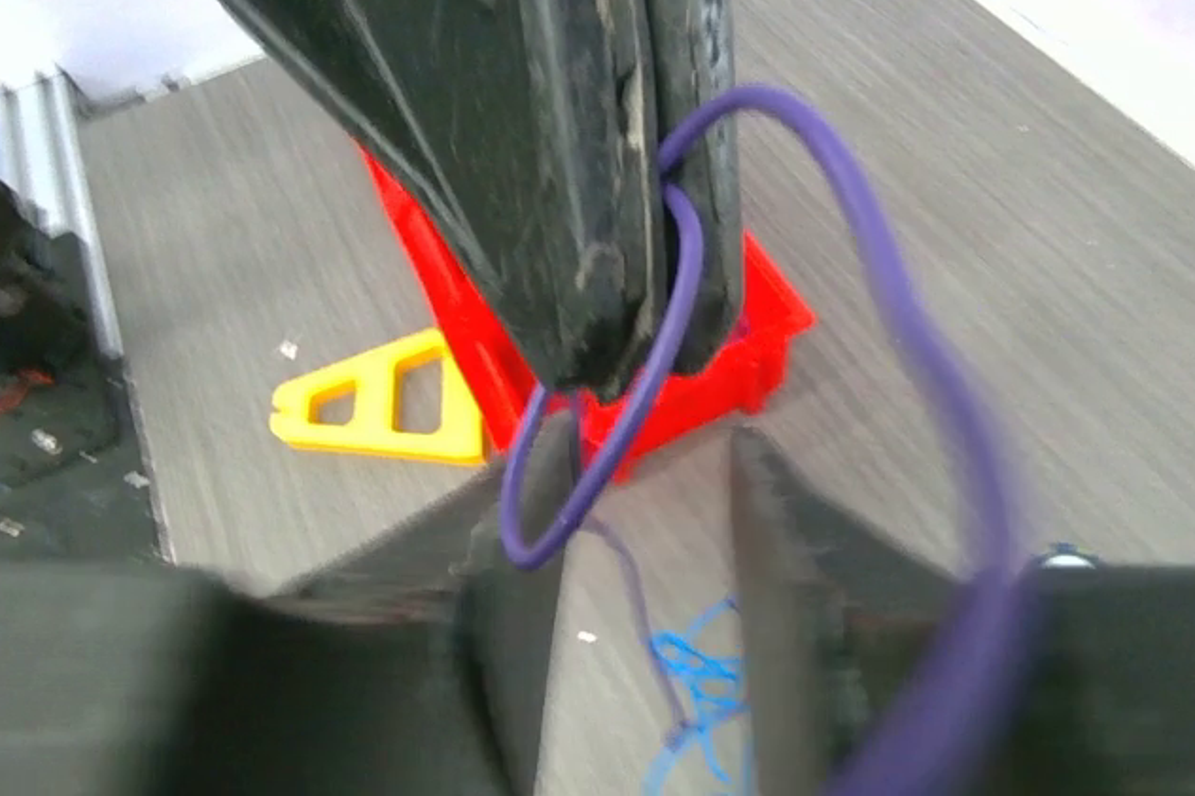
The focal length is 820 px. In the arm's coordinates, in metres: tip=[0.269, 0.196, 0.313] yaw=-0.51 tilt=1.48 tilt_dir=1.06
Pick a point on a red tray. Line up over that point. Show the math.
Red tray: at (734, 384)
Spot straight below the gripper: (647, 437)
Error right in the image ≈ 0.029 m
Error up in the image ≈ 0.164 m
Image right, in the arm's axes = (cos(yaw), sin(yaw)) = (cos(-0.51), sin(-0.51)) = (0.873, -0.488)
Image up, in the arm's axes = (-sin(yaw), cos(yaw)) = (0.488, 0.873)
Move = error right × image right + error up × image up = 0.029 × (0.873, -0.488) + 0.164 × (0.488, 0.873) = (0.105, 0.129) m
Goal = tip + move = (0.269, 0.196) + (0.105, 0.129) = (0.374, 0.325) m
Distance to move = √(0.105² + 0.129²) = 0.166 m
Lined up before the move (within 0.02 m)? 0.166 ≥ 0.02, so no
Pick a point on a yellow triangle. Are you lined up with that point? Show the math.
Yellow triangle: at (367, 375)
Spot straight below the gripper: (647, 437)
Error right in the image ≈ -0.195 m
Error up in the image ≈ 0.197 m
Image right, in the arm's axes = (cos(yaw), sin(yaw)) = (cos(-0.51), sin(-0.51)) = (0.873, -0.488)
Image up, in the arm's axes = (-sin(yaw), cos(yaw)) = (0.488, 0.873)
Move = error right × image right + error up × image up = -0.195 × (0.873, -0.488) + 0.197 × (0.488, 0.873) = (-0.074, 0.267) m
Goal = tip + move = (0.269, 0.196) + (-0.074, 0.267) = (0.195, 0.463) m
Distance to move = √((-0.074)² + 0.267²) = 0.277 m
Lined up (within 0.02 m)? 0.277 ≥ 0.02, so no
